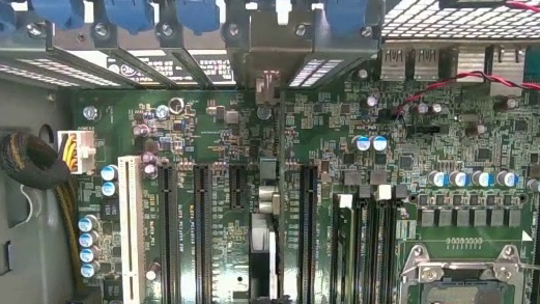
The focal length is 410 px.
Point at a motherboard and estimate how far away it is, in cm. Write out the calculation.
Position in the image: (376, 215)
Edges: (79, 199), (536, 238)
Size in pixels = √((536 − 79)² + (238 − 199)²) = 459 px
Actual size ≈ 27.4 cm
Depth = focal length × actual size ÷ size in pixels = 410 × 27.4 ÷ 459 = 24.5 cm
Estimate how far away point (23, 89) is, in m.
0.195
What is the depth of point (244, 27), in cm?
12.5
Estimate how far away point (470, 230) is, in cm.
24.3
